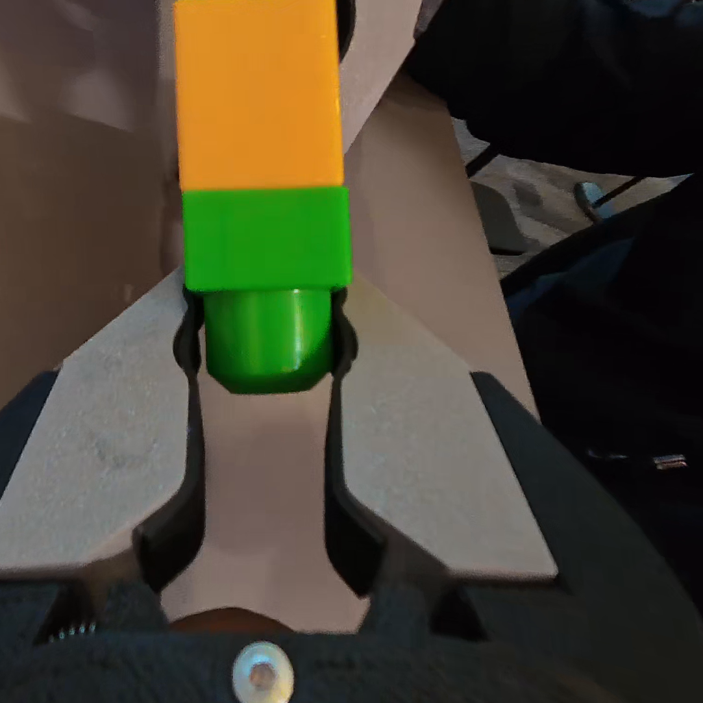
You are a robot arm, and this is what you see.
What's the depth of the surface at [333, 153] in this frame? 96 millimeters
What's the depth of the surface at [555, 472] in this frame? 83 millimeters
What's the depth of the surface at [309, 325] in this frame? 104 millimeters
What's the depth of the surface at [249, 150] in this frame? 94 millimeters
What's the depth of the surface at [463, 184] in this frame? 340 millimeters
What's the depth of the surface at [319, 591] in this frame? 179 millimeters
